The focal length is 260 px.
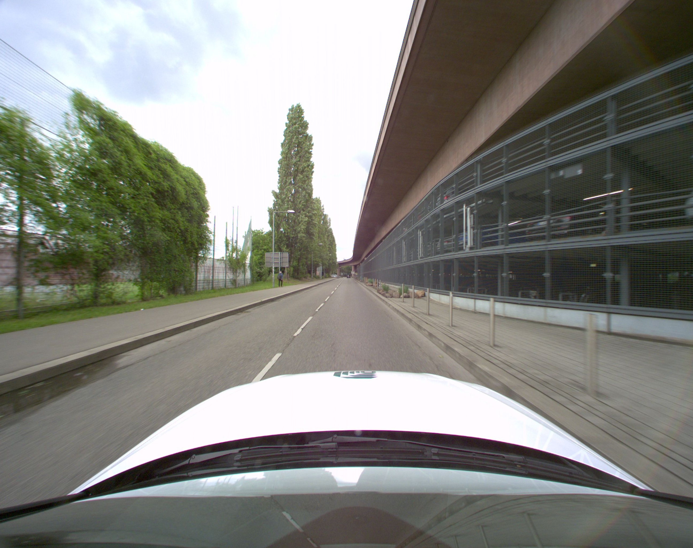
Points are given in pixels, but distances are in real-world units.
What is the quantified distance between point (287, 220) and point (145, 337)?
36942 millimetres

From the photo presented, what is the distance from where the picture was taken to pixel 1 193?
7.15m

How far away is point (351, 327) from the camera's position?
25.1 ft

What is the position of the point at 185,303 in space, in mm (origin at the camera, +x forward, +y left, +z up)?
(12495, 7986, -1470)

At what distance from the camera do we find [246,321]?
29.3 feet

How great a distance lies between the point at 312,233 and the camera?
43044 millimetres

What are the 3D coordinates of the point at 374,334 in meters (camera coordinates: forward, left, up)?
(6.80, -0.61, -1.59)

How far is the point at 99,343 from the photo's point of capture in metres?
5.35

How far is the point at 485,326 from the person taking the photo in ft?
23.0

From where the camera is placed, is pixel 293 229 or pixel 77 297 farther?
pixel 293 229

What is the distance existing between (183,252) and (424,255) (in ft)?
48.0

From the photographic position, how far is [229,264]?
24081mm

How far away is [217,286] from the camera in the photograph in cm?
2161

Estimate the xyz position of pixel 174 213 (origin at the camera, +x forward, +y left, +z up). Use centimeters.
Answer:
(1422, 969, 317)

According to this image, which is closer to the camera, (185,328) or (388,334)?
(388,334)

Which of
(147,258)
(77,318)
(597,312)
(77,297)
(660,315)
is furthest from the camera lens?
(147,258)

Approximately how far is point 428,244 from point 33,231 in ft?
53.6

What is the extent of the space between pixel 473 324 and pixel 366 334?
3.09 meters

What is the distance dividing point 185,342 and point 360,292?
16299mm

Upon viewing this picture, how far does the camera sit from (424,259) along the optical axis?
1624 cm

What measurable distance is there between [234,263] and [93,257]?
46.5 ft

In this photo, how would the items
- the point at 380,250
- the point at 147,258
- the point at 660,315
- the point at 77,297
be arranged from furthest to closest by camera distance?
the point at 380,250, the point at 147,258, the point at 77,297, the point at 660,315

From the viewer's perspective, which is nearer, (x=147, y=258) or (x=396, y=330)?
(x=396, y=330)
